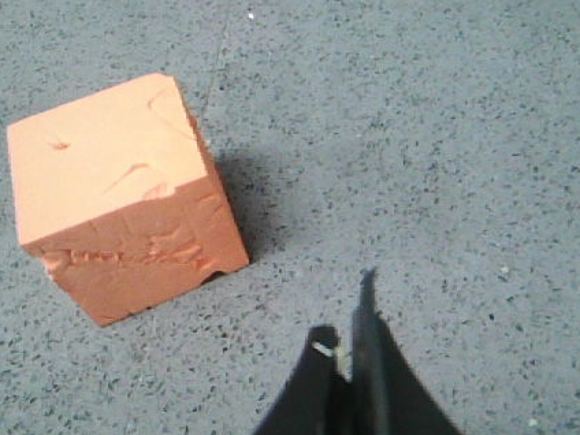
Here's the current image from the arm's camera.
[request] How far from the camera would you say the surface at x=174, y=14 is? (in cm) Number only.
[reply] 38.0
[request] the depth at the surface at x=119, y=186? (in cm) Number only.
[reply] 23.0
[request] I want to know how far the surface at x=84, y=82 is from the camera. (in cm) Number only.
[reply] 35.9
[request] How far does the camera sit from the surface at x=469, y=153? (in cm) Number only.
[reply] 28.4
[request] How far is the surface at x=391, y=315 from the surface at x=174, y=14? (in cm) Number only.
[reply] 22.4
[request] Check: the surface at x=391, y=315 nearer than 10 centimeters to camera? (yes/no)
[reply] No
